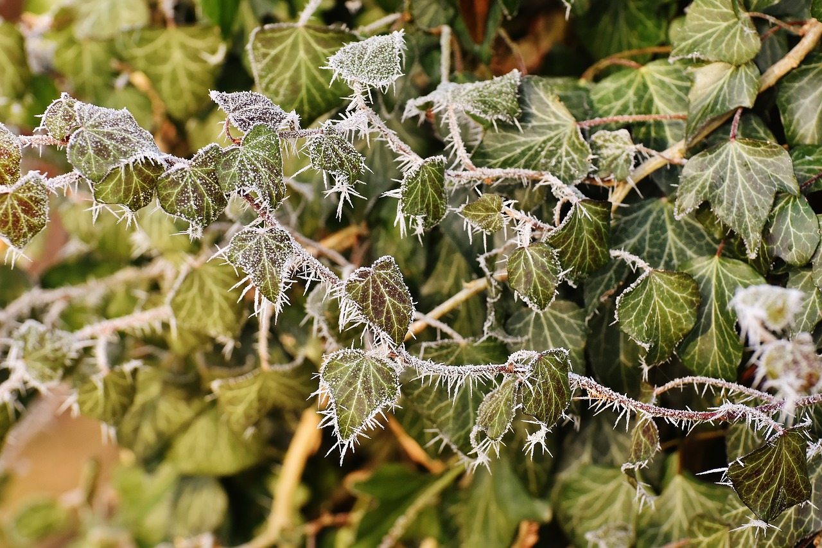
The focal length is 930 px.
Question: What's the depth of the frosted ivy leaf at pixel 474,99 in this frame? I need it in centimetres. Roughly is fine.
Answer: 34cm.

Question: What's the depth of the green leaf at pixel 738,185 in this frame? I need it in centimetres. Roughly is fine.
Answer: 32cm.

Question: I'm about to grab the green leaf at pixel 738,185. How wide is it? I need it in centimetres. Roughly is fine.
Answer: 4cm.

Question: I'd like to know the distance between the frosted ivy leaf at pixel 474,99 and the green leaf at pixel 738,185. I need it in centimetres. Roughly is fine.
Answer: 10cm.

